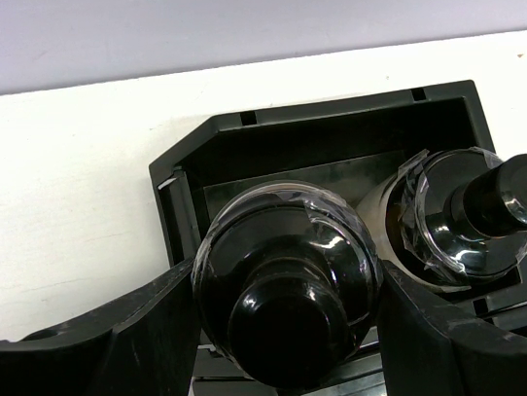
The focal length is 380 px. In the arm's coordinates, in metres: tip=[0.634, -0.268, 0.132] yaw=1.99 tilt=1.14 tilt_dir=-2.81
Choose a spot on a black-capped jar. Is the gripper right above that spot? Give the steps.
Black-capped jar: at (284, 270)
Spot straight below the gripper: (290, 267)
Gap right in the image ≈ -0.009 m
Gap up in the image ≈ -0.007 m
Image right, in the arm's axes = (cos(yaw), sin(yaw)) = (cos(1.99), sin(1.99)) = (-0.407, 0.913)
Image up, in the arm's axes = (-sin(yaw), cos(yaw)) = (-0.913, -0.407)
Move = gap right · image right + gap up · image up = -0.009 · (-0.407, 0.913) + (-0.007) · (-0.913, -0.407) = (0.010, -0.005) m
Target = tip + move = (0.634, -0.268) + (0.010, -0.005) = (0.644, -0.273) m
Length of the move = √(0.010² + (-0.005)²) = 0.011 m
Lined up (within 0.02 m)? 0.011 < 0.02, so yes
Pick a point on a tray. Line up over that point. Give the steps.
Tray: at (321, 133)
Spot straight below the gripper: (290, 267)
Gap right in the image ≈ 0.021 m
Gap up in the image ≈ 0.077 m
Image right, in the arm's axes = (cos(yaw), sin(yaw)) = (cos(1.99), sin(1.99)) = (-0.407, 0.913)
Image up, in the arm's axes = (-sin(yaw), cos(yaw)) = (-0.913, -0.407)
Move = gap right · image right + gap up · image up = 0.021 · (-0.407, 0.913) + 0.077 · (-0.913, -0.407) = (-0.079, -0.012) m
Target = tip + move = (0.634, -0.268) + (-0.079, -0.012) = (0.555, -0.280) m
Length of the move = √((-0.079)² + (-0.012)²) = 0.080 m
Lined up before moving (within 0.02 m)? 0.080 ≥ 0.02, so no
